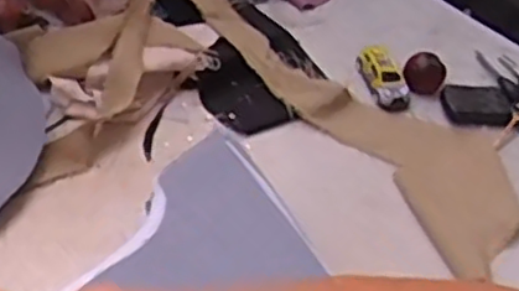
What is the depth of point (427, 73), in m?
0.68
